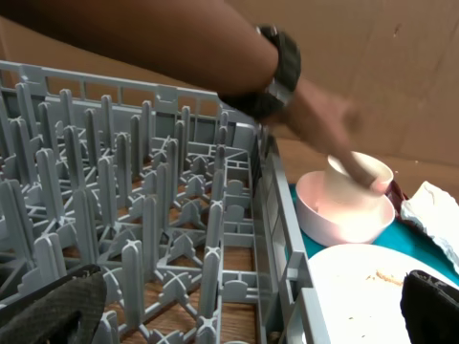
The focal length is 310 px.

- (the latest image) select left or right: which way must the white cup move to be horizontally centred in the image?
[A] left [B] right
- A
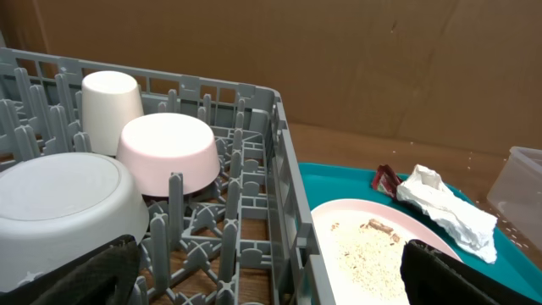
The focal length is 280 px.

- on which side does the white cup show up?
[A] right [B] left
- B
